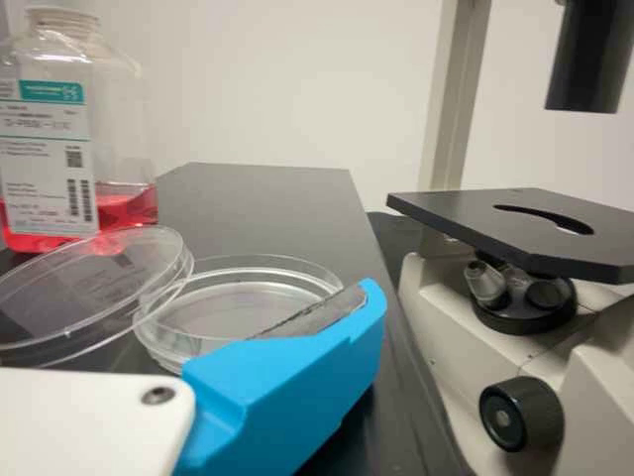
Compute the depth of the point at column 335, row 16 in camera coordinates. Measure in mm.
about 821mm

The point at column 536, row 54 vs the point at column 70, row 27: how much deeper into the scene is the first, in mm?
about 603mm

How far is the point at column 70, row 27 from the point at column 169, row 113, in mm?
about 665mm

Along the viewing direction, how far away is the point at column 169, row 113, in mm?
about 872mm

